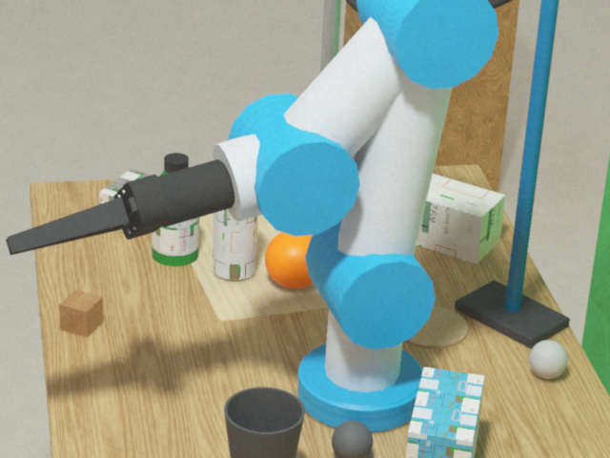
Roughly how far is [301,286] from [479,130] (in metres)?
1.982

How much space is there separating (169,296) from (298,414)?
386mm

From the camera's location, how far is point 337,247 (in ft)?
5.912

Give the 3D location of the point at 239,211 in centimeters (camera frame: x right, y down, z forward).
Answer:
(-6.4, -1.7, 171.6)

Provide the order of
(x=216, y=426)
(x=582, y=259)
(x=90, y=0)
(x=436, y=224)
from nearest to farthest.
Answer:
(x=216, y=426), (x=436, y=224), (x=582, y=259), (x=90, y=0)

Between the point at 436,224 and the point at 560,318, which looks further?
the point at 436,224

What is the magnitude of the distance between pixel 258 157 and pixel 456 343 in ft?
1.380

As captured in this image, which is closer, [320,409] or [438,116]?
[438,116]

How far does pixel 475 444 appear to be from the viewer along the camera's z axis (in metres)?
1.792

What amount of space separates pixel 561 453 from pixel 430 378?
165 mm

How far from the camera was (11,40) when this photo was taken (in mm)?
4764

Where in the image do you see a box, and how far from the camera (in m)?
(460, 219), 2.148 m

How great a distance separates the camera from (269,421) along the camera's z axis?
5.768 feet

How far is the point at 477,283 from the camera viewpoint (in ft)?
6.963

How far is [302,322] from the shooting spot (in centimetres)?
202.9

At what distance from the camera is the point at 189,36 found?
4.843 meters

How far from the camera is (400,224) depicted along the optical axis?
5.763 feet

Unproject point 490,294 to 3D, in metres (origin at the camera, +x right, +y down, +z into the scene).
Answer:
(0.220, 0.078, 2.073)

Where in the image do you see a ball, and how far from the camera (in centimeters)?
(352, 440), 177.3 centimeters
